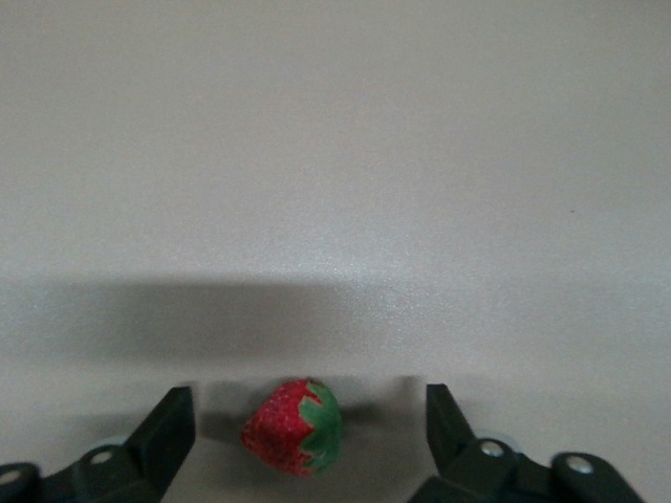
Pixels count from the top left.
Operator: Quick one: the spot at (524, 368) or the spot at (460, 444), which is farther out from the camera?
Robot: The spot at (524, 368).
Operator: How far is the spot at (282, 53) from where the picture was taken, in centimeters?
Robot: 18.4 cm.
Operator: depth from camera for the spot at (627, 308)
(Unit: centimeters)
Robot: 18.1 cm.
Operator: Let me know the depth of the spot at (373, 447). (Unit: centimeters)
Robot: 16.3 cm.
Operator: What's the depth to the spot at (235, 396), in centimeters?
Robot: 16.0 cm.
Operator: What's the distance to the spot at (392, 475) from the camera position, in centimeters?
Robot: 16.2 cm.
